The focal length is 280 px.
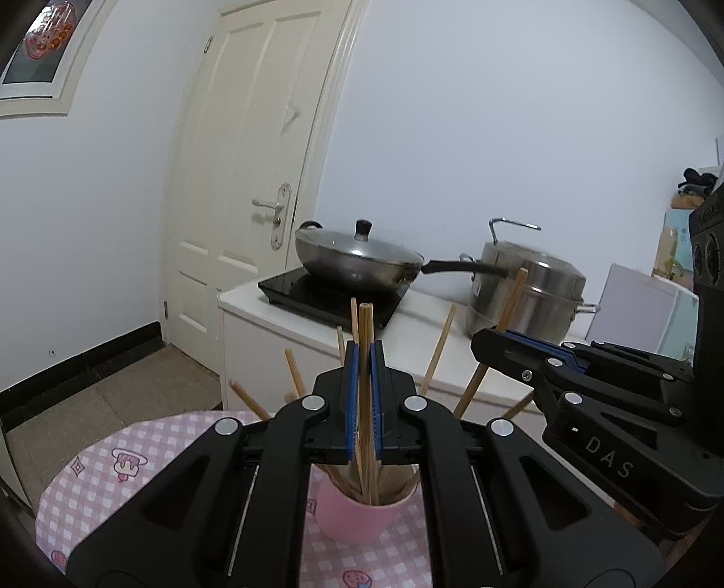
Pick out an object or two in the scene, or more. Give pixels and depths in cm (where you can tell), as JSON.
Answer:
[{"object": "slanted chopstick", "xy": [513, 298]}, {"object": "pink checked tablecloth", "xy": [150, 457]}, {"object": "pink cup", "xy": [362, 519], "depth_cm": 16.8}, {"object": "upright chopstick", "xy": [365, 326], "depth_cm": 12.6}]

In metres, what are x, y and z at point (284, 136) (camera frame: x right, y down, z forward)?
(-0.302, -0.544, 0.936)

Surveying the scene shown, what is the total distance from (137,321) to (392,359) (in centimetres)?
158.2

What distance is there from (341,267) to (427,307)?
32.4 centimetres

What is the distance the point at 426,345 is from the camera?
551 millimetres

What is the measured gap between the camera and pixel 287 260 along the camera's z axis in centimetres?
103.7

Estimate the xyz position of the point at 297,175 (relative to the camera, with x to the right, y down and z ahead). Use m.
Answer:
(-0.245, -0.379, 0.953)

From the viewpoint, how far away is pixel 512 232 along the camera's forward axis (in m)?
0.796

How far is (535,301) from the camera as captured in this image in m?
0.490

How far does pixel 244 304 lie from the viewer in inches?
21.33

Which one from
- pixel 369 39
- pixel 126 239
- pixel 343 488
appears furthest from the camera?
pixel 126 239

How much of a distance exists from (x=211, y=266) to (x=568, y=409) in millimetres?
1359

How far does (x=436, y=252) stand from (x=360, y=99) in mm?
597

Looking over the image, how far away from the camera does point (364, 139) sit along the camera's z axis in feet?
2.839

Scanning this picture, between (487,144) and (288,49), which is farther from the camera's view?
(288,49)

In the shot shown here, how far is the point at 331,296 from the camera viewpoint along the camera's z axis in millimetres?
586

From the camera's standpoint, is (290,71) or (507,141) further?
(290,71)

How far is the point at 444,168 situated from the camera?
81.5 cm
